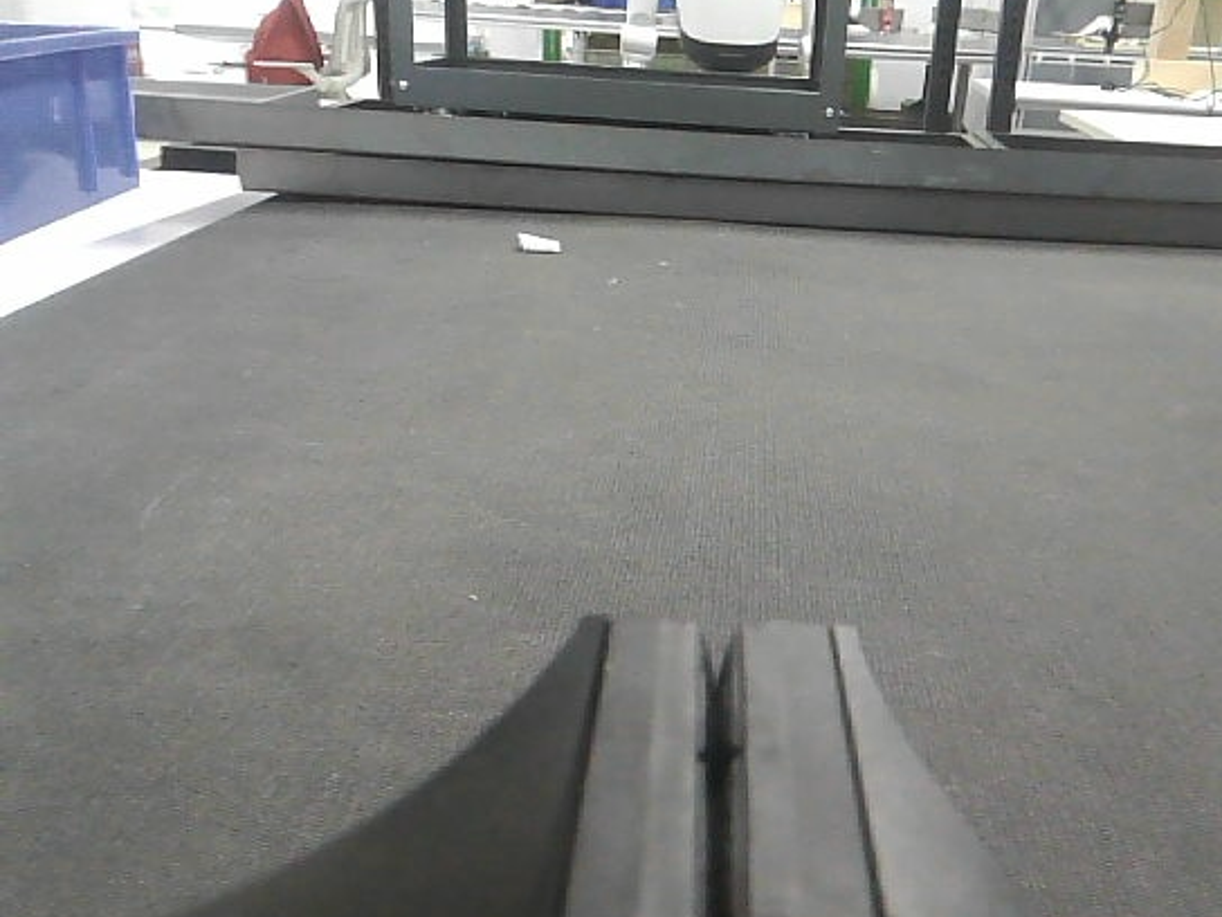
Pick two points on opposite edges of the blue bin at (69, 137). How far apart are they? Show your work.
Physical size ≈ 14.4 cm
Edges: (69, 28), (69, 214)
Size in the image = 214 - 28 = 186 px
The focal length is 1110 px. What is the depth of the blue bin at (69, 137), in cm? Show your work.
Distance = focal length · physical size / size in the image = 1110 · 14.4 / 186 = 85.9 cm
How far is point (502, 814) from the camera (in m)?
0.082
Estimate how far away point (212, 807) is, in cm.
29.3
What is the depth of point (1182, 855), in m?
0.299
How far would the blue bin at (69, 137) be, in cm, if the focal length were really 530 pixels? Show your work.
Distance = focal length · physical size / size in the image = 530 · 14.4 / 186 = 41.0 cm
